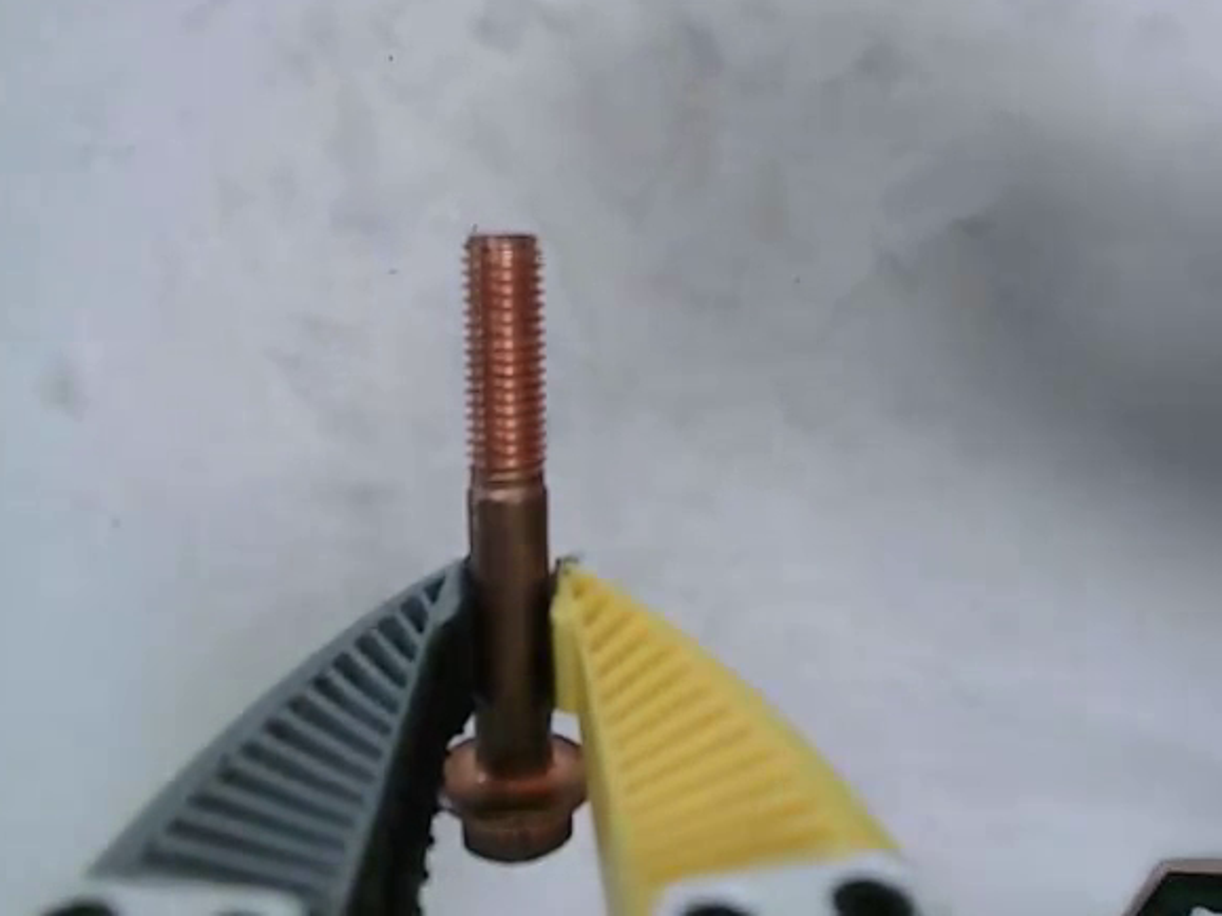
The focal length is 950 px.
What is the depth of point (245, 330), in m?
0.238
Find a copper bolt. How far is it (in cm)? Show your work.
Location: (511, 779)
Opposite edges: (514, 235), (514, 860)
Apparent span = 860 − 235 = 625 px
Physical span ≈ 7.4 cm
Depth = focal length × physical span ÷ apparent span = 950 × 7.4 ÷ 625 = 11.2 cm
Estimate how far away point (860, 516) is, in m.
0.210
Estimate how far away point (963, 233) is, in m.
0.196
